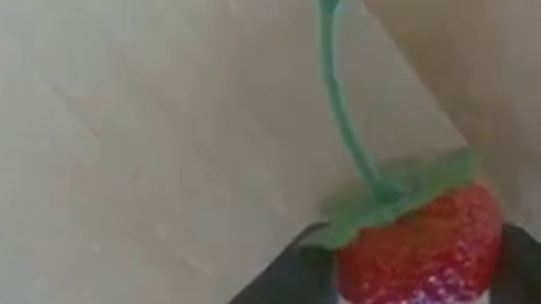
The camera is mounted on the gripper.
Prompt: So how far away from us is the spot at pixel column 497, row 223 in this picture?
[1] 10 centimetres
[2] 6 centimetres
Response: [1]

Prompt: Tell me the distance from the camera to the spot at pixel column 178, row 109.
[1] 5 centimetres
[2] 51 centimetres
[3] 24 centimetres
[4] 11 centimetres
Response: [4]

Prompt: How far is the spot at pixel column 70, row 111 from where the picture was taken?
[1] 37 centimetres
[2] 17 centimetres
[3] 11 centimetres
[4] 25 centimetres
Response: [3]

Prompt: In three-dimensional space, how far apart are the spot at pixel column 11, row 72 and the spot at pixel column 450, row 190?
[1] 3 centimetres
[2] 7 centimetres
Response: [2]

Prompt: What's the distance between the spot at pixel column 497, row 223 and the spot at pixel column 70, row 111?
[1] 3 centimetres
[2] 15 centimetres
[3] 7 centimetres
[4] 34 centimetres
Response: [3]

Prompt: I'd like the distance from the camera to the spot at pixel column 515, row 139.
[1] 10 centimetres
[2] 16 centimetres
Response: [1]

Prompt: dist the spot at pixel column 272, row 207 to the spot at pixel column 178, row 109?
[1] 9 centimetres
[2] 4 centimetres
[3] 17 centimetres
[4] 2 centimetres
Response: [4]

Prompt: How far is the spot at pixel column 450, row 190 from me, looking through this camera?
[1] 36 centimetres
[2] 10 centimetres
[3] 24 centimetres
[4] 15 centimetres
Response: [2]

